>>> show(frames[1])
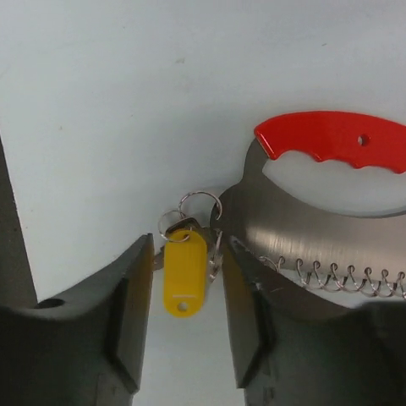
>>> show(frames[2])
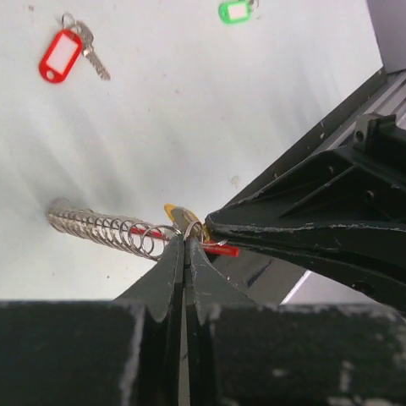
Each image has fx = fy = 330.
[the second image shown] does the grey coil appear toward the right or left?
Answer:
left
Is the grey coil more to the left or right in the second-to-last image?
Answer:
right
